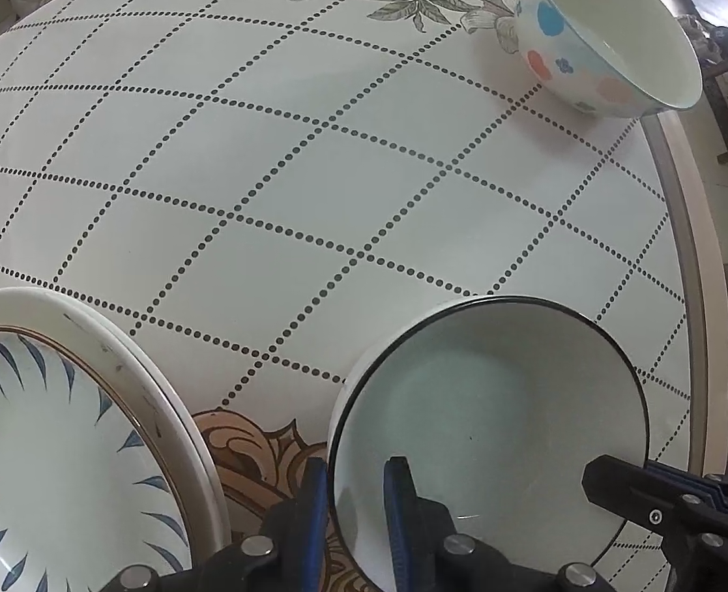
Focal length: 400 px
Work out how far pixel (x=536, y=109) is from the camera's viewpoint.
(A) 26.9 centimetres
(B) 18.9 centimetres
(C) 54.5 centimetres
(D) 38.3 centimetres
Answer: (B)
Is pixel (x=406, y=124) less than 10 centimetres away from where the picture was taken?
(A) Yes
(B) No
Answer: (B)
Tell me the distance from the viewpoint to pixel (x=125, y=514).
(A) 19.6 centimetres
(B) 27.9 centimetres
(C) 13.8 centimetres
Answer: (C)
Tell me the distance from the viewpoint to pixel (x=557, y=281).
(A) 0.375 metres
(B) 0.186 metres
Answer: (B)
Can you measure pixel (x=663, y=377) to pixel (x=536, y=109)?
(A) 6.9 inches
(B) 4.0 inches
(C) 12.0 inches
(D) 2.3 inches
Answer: (A)
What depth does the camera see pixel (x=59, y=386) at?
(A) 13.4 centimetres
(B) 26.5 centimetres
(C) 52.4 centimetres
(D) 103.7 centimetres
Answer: (A)
